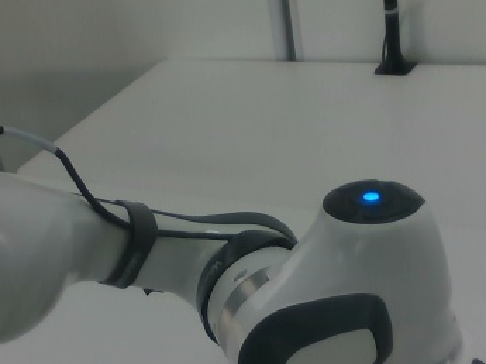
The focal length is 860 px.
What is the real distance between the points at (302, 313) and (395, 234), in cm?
8.2
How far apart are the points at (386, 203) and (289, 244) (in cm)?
10.0
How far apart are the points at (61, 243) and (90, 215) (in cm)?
7.6
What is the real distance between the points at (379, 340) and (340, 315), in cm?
3.8
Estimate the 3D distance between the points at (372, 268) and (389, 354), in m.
0.078
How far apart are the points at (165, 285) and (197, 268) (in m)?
0.029
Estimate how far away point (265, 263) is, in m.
0.624
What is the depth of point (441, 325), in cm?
62.6
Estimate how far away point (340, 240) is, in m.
0.582
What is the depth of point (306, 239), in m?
0.601
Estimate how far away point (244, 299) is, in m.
0.603
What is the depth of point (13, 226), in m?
0.490
